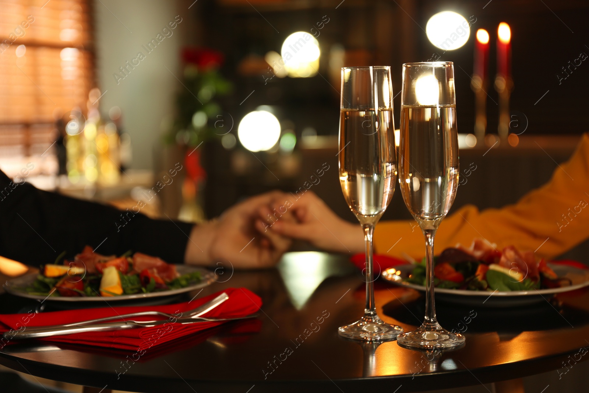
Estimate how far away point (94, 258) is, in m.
1.398
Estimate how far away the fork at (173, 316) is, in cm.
127.5
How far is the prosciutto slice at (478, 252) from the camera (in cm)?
140.5
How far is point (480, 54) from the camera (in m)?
3.485
